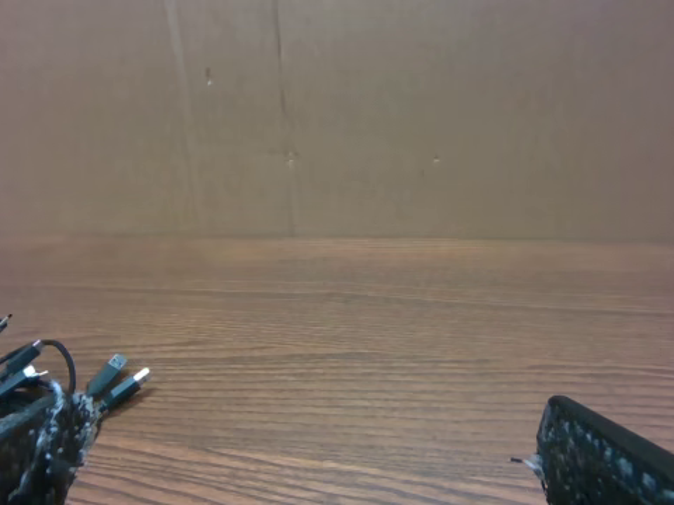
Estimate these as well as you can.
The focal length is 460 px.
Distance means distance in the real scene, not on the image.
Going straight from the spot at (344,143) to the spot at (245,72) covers 0.157 m.
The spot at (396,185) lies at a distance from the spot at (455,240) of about 0.108 m.
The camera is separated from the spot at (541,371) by 0.380 m.
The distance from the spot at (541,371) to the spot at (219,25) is 0.525 m.
